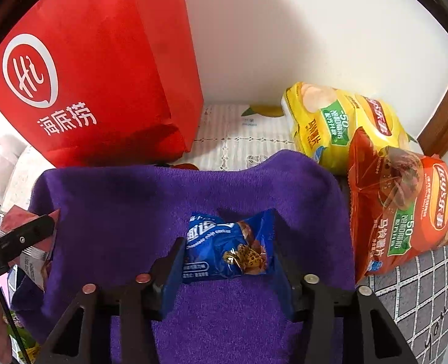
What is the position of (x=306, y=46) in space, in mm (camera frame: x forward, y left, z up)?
(167, -96, 163)

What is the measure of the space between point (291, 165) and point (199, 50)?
0.169 meters

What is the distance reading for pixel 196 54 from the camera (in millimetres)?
187

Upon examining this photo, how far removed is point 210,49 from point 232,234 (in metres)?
0.202

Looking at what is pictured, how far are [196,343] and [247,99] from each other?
10.83 inches

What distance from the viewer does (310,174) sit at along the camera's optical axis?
0.426ft

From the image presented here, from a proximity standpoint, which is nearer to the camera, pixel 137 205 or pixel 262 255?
pixel 262 255

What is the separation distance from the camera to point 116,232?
152mm

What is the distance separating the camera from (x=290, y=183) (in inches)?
5.19

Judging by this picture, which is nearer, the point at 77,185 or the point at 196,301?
the point at 196,301

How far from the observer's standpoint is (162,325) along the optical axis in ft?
0.370

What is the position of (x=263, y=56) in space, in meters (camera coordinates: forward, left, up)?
(0.188, -0.047, 0.150)

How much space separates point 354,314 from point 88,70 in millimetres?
192

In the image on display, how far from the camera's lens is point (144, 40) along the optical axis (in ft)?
0.260

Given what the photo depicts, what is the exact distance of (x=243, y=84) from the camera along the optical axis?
0.729 ft

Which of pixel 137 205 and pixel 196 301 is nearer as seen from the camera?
pixel 196 301

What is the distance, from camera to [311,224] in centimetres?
11.9

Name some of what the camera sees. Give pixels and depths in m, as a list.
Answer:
- purple towel (193, 194): 0.146 m
- blue cookie packet (224, 249): 0.100 m
